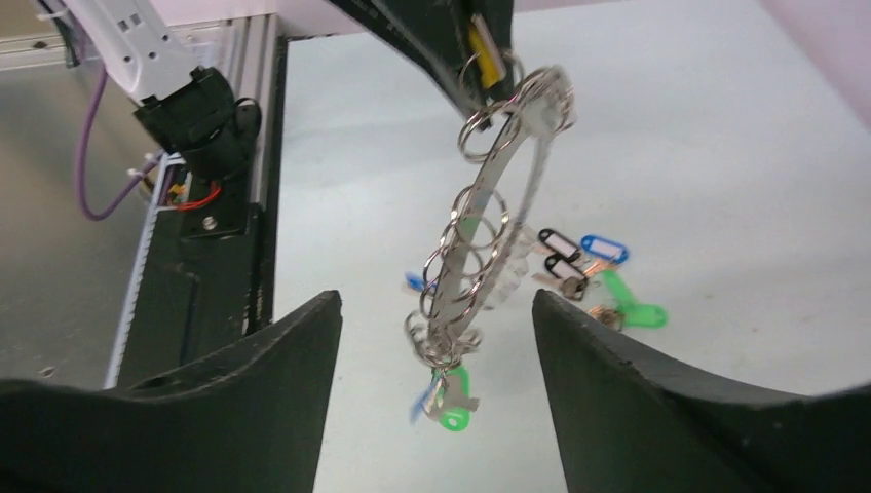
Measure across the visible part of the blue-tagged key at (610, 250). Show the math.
Actual span ≈ 4.9 cm
Edges: (581, 240), (628, 257)
Span in pixels = √((628 − 581)² + (257 − 240)²) = 50 px
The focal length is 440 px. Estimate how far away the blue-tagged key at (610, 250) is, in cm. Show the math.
Distance from the camera = focal length × actual span / span in pixels = 440 × 4.9 / 50 = 43.1 cm
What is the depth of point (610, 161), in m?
0.517
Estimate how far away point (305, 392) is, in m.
0.108
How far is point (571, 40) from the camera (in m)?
0.629
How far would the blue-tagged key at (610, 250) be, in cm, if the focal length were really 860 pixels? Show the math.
Distance from the camera = focal length × actual span / span in pixels = 860 × 4.9 / 50 = 84.3 cm
